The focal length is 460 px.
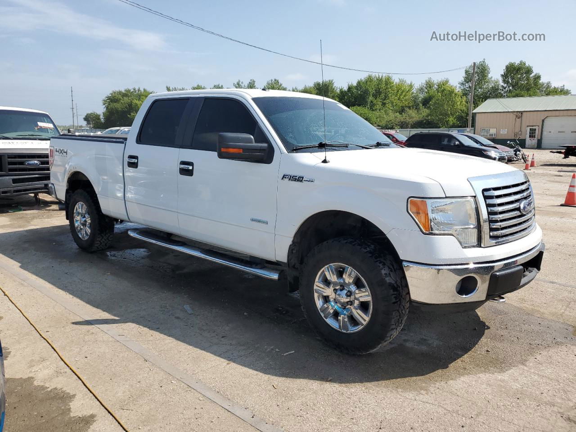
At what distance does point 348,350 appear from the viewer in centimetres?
354

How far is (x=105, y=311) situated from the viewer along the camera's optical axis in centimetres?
448

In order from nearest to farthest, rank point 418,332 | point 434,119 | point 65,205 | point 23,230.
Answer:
point 418,332 < point 65,205 < point 23,230 < point 434,119

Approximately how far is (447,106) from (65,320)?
79.0 metres

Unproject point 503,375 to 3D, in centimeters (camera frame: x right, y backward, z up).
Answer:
(155, -333, -115)

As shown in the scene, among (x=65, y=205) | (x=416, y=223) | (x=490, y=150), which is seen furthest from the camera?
(x=490, y=150)

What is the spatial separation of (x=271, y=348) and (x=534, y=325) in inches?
95.3

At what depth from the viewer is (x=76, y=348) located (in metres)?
3.71

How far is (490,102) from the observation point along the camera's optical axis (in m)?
50.6

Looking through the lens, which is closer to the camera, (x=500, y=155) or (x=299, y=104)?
(x=299, y=104)

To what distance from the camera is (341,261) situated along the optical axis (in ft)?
11.4

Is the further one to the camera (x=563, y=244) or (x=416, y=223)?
(x=563, y=244)

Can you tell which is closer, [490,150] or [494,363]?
[494,363]

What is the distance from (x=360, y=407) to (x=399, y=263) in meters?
1.05

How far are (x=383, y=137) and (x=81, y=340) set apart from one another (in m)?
3.47

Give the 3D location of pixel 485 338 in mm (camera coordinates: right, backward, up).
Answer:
(1689, -3953, -1046)

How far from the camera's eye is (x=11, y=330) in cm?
404

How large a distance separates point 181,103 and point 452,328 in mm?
3624

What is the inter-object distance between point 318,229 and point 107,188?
3.24 m

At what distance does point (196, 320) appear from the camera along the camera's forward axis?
4.29 m

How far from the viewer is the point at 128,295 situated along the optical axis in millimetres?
4906

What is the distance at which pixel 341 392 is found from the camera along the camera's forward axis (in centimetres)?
311

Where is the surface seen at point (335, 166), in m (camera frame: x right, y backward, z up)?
(0.37, -3.60, 0.39)
